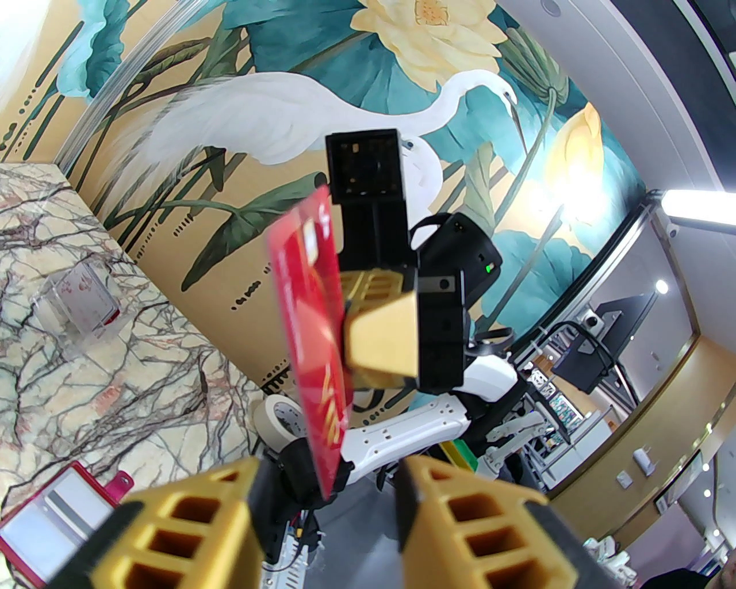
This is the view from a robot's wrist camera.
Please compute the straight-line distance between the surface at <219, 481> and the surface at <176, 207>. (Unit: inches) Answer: 28.7 in
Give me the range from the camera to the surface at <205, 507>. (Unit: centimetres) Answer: 6.8 cm
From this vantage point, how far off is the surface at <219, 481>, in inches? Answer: 2.9 in
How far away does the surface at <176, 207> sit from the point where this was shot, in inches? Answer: 28.1 in
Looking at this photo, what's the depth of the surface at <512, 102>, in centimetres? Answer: 64.8 cm
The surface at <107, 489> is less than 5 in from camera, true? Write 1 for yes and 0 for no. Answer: 0
